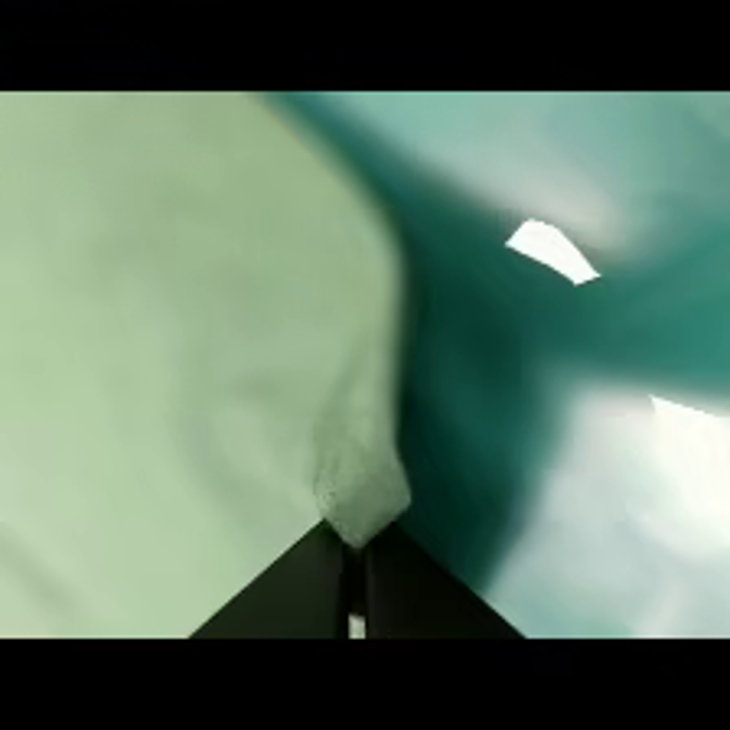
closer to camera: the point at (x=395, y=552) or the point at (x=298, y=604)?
the point at (x=298, y=604)
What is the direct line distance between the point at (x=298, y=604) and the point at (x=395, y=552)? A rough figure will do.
0.03 m
